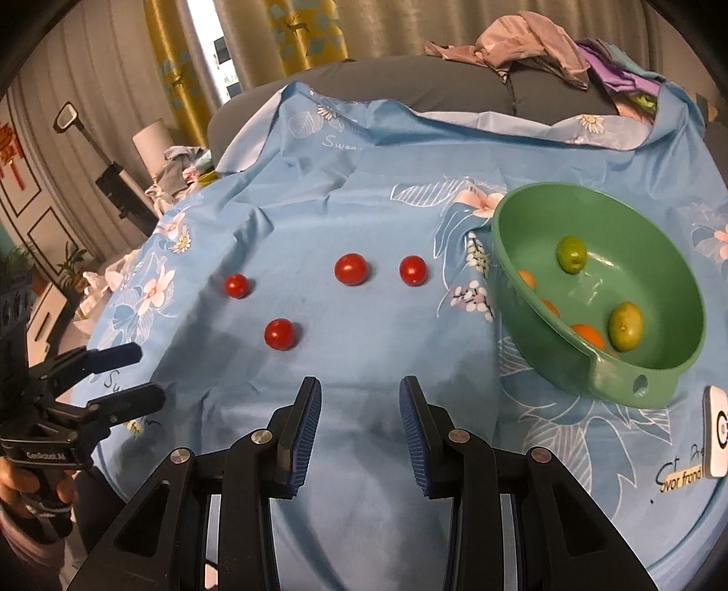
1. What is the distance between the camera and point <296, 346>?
241 millimetres
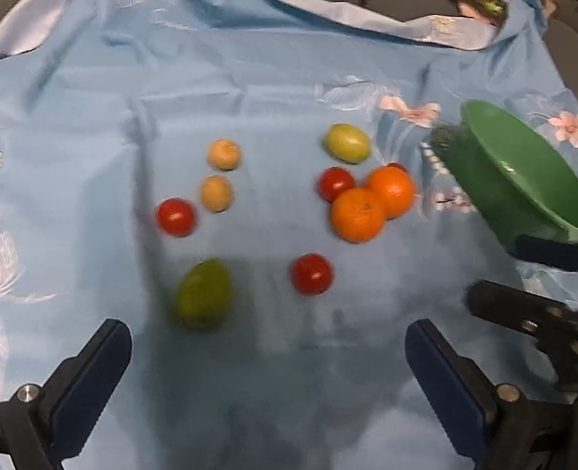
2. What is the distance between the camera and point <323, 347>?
199 millimetres
